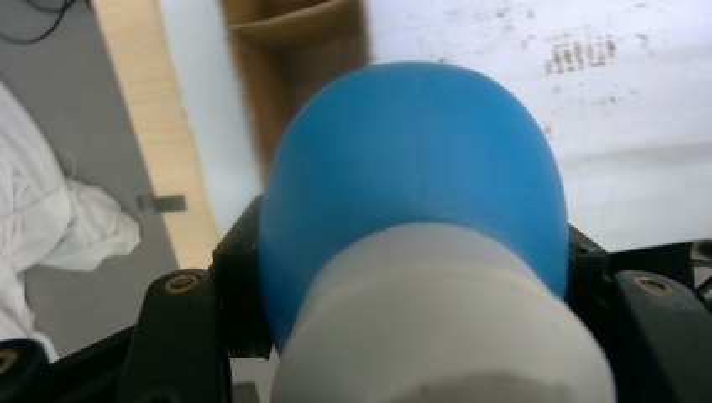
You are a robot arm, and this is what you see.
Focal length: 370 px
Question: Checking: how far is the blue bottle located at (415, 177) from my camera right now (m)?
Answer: roughly 0.076 m

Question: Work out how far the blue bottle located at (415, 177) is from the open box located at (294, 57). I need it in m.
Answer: roughly 0.371 m

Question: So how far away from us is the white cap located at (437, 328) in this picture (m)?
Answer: roughly 0.051 m

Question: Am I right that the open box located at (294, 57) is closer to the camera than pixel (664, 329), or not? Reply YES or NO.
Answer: NO

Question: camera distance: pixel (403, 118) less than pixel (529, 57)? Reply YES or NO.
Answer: YES

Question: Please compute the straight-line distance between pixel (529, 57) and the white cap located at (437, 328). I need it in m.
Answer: roughly 0.428 m

